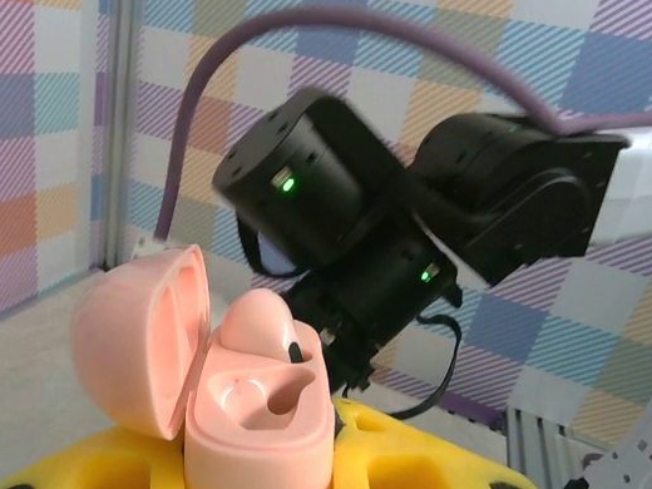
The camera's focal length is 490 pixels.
Q1. Measuring each object's horizontal distance from the right edge of the image, which is farther, the pink earbud at [256, 326] or the lid at [142, 322]? Format: JSON
A1. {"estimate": "the lid"}

Q2. Working leftmost-first in the camera view, which should be grasped before the other, the lid at [142, 322] or the pink earbud at [256, 326]? Format: JSON
A2. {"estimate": "the lid"}

